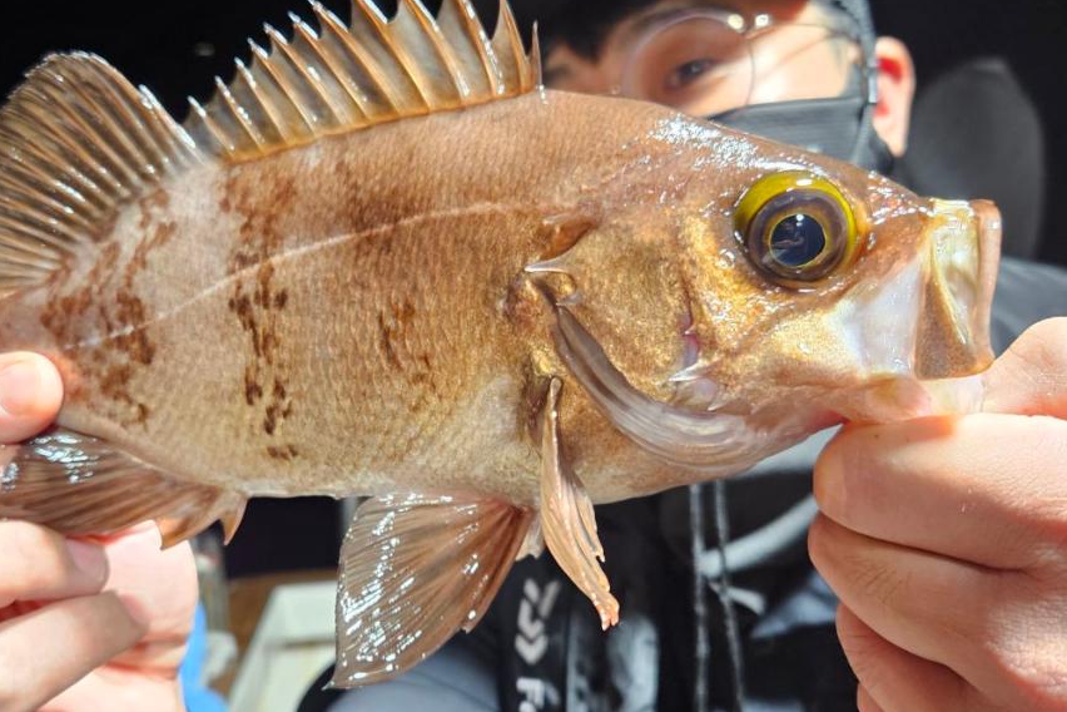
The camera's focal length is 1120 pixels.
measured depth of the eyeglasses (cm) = 62
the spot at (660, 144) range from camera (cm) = 41
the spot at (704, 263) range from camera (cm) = 40
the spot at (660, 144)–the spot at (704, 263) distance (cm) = 5
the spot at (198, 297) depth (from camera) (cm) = 47
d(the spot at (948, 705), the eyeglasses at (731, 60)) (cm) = 36
